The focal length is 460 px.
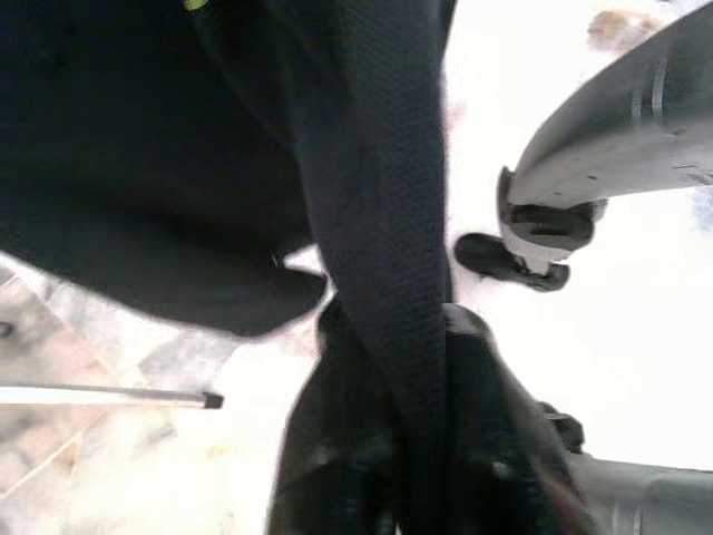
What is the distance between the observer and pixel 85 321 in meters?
0.870

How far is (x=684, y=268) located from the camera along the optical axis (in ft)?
2.510

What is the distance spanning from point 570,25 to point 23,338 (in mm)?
1212

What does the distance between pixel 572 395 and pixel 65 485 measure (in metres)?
0.911

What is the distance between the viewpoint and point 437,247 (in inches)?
2.43

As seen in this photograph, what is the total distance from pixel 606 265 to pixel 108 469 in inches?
37.69

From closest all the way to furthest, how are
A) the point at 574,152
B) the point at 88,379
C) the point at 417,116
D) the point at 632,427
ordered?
the point at 417,116 → the point at 574,152 → the point at 632,427 → the point at 88,379

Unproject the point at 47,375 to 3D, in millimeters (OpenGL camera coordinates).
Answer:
(-607, -201, -861)

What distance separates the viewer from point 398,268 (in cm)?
6.1

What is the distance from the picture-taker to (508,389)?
0.061m

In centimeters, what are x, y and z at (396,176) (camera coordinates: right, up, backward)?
(0.4, 1.2, -6.1)

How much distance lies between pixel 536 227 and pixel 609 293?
431 millimetres

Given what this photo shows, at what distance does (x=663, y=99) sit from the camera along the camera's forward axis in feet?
0.744

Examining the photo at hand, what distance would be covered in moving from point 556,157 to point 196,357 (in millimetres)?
723

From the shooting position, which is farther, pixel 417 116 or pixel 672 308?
pixel 672 308

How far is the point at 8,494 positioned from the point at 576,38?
1353 millimetres

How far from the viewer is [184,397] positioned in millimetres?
776

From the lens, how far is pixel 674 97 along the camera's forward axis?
22.2 centimetres

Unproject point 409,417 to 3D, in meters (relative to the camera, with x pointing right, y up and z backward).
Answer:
(0.006, -0.019, -0.060)

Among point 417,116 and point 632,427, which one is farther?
point 632,427

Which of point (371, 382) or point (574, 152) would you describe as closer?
point (371, 382)

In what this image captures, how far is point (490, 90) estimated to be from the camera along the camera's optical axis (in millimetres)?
844

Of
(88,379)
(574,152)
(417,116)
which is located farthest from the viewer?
(88,379)
